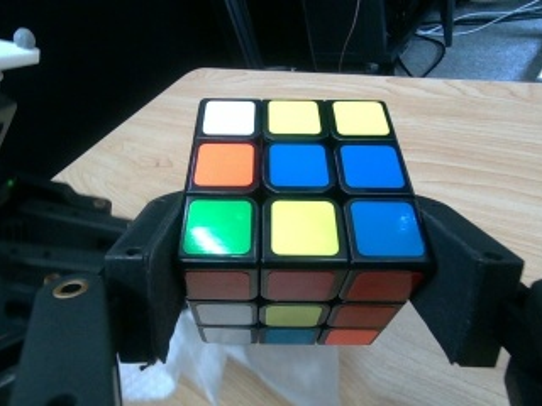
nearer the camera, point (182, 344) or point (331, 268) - point (331, 268)
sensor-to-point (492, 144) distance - 0.283 metres
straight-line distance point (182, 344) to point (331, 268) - 0.191 metres
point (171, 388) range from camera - 0.215 metres
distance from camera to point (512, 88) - 0.323 metres
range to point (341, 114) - 0.095 metres
